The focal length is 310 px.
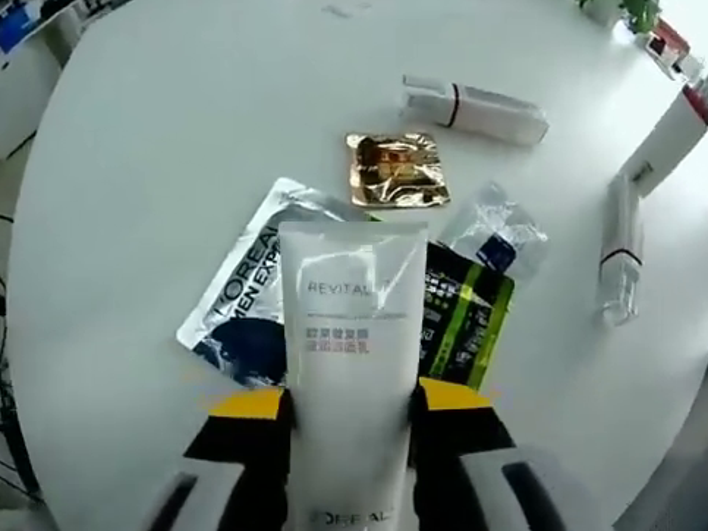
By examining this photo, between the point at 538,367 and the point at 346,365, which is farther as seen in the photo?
the point at 538,367

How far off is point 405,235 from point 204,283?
5.08 inches

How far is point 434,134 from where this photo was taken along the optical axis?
21.4 centimetres

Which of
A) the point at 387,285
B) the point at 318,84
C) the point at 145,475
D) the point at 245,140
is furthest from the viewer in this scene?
the point at 318,84

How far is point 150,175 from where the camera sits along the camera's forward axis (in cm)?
19.5

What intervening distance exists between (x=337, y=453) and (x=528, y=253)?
16.4cm

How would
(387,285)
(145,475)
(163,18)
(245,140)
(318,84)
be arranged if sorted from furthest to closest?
1. (163,18)
2. (318,84)
3. (245,140)
4. (145,475)
5. (387,285)

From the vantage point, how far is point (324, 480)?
95 millimetres

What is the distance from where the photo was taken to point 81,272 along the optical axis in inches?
6.43

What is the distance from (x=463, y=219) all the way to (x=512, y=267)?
0.144 ft

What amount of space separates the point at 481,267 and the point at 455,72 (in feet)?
0.667

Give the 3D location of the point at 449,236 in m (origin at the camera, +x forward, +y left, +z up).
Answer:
(0.182, -0.058, 0.017)

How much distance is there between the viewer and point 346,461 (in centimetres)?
9.6

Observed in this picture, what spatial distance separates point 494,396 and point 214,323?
161 mm

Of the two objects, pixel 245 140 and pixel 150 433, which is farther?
pixel 245 140

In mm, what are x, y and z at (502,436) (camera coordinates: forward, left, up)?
(68, -41, -47)

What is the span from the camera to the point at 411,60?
25.2cm

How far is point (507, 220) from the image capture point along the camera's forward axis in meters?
0.188

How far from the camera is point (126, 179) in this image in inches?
7.60

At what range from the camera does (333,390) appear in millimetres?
96

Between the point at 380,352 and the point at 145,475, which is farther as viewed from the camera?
the point at 145,475

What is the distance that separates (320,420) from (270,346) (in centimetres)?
6.7

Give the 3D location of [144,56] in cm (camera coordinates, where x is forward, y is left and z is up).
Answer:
(26.9, 27.5, 27.4)
